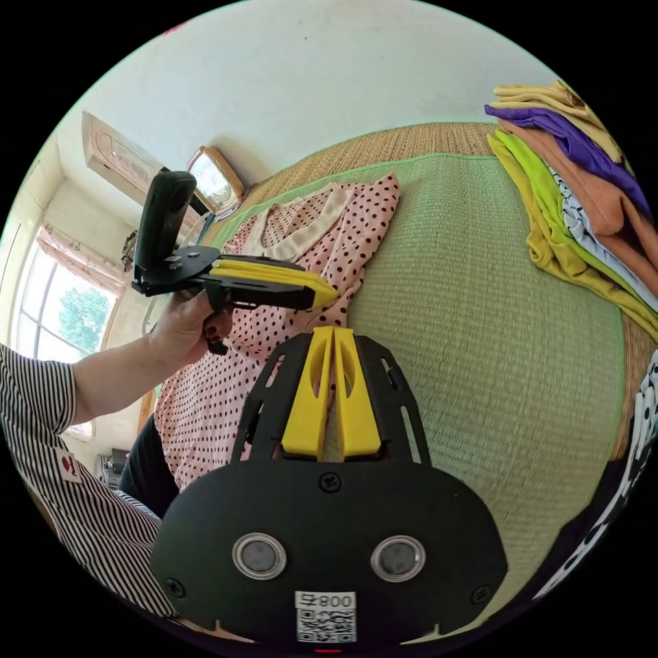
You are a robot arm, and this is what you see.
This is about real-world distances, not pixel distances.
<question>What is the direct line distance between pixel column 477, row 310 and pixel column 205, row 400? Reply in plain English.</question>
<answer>From pixel column 477, row 310 to pixel column 205, row 400 it is 0.363 m.</answer>
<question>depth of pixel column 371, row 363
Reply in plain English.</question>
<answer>Pixel column 371, row 363 appears at a camera distance of 0.090 m.</answer>
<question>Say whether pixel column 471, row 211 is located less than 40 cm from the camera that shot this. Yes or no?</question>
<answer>yes</answer>
